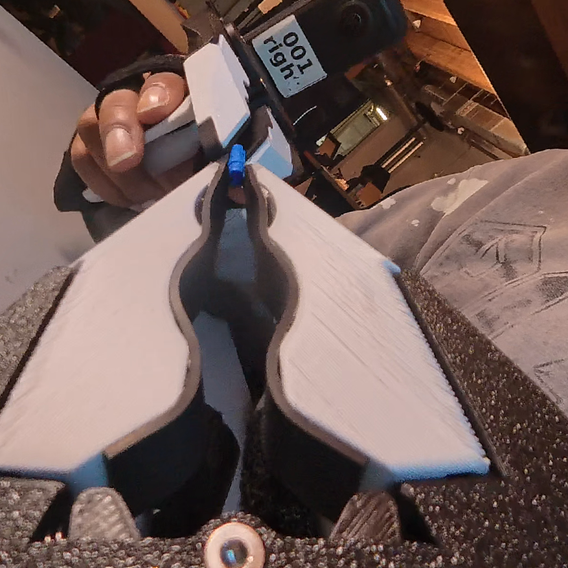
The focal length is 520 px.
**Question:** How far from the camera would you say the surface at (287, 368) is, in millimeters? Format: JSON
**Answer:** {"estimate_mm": 79}

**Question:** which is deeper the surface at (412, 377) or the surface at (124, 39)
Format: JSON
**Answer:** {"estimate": "surface at (124, 39)"}

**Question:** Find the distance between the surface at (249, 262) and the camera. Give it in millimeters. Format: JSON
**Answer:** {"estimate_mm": 424}

